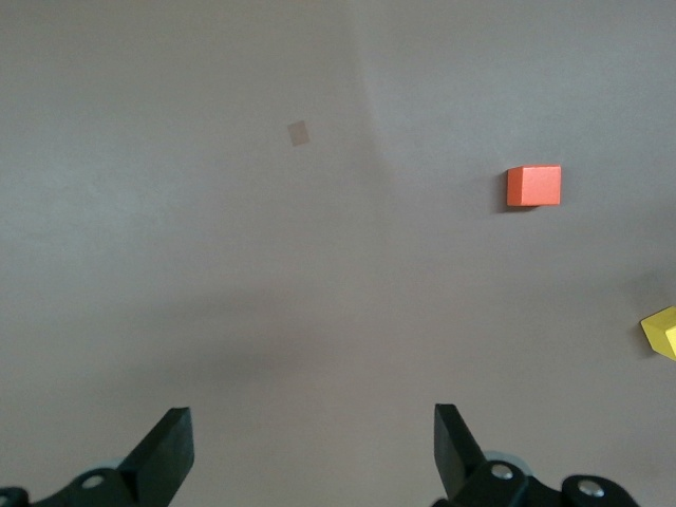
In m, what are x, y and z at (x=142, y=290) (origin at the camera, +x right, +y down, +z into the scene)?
(-0.282, 0.047, 0.577)

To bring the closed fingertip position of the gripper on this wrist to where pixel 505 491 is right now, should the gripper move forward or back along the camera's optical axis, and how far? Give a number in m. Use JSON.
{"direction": "back", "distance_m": 0.068}

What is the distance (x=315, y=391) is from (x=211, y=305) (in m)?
0.193

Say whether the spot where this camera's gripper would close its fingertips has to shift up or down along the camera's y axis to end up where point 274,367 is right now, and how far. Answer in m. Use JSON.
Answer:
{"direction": "down", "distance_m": 0.095}

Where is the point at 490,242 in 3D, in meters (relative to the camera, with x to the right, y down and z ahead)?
(0.205, -0.022, 0.561)

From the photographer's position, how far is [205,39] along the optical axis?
531 millimetres

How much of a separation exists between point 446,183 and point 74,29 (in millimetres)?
530

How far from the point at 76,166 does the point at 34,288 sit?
0.188 metres

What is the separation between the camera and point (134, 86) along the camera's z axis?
54.0cm

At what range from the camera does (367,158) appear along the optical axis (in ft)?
1.799

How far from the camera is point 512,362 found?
0.582 m

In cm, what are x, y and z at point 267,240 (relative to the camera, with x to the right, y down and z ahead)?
(-10.1, -2.5, 56.5)

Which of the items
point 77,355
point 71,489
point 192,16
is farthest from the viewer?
point 77,355

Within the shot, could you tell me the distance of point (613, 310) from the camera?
1.870 ft

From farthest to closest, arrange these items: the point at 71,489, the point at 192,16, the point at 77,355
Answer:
the point at 77,355 > the point at 192,16 > the point at 71,489

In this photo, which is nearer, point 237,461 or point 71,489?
point 71,489

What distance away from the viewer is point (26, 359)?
0.594 meters

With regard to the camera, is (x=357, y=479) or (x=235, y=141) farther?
(x=357, y=479)

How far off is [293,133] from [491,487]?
20.05 inches

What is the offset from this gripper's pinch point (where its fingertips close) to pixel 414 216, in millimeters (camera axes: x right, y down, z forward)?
(110, -120, 393)

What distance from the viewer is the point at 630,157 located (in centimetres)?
54.2

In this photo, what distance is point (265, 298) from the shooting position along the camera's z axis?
57.6cm

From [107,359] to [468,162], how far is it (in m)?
0.583

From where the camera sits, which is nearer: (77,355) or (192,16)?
(192,16)

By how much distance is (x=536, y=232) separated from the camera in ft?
1.830

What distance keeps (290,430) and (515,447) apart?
0.333 meters

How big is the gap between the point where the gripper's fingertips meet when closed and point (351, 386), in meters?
0.444
